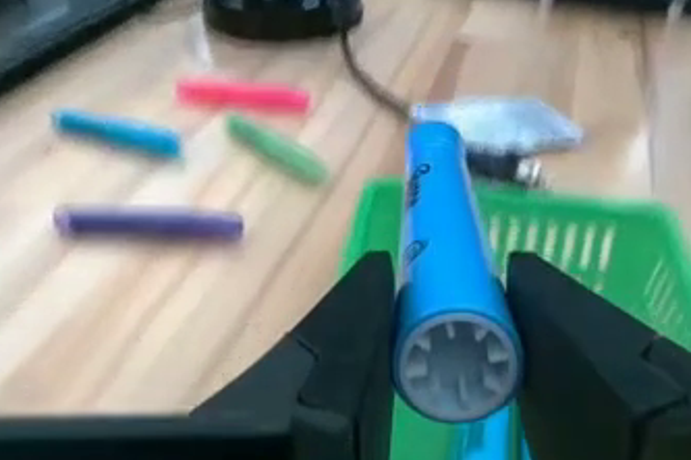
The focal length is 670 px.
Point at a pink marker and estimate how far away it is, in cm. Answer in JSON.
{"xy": [206, 92], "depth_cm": 41.7}
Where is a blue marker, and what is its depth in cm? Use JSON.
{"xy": [123, 133], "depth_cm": 36.8}
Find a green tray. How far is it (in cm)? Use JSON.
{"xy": [611, 241], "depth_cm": 24.6}
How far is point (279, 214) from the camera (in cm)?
32.6
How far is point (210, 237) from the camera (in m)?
0.308
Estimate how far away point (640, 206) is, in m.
0.240
